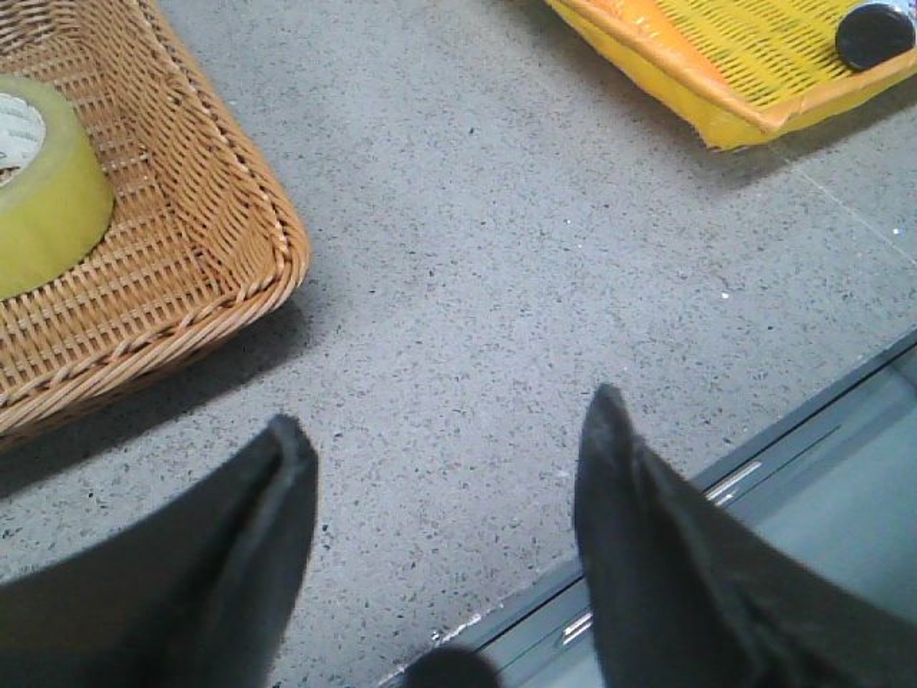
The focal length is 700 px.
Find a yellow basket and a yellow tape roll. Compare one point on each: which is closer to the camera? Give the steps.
Yellow basket: at (762, 75), depth ≈ 47.1 cm
Yellow tape roll: at (55, 192), depth ≈ 32.1 cm
Depths: 32.1 < 47.1
Closer to the camera: yellow tape roll
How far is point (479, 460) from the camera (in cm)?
31.3
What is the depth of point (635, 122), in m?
0.449
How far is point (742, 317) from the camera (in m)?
0.363
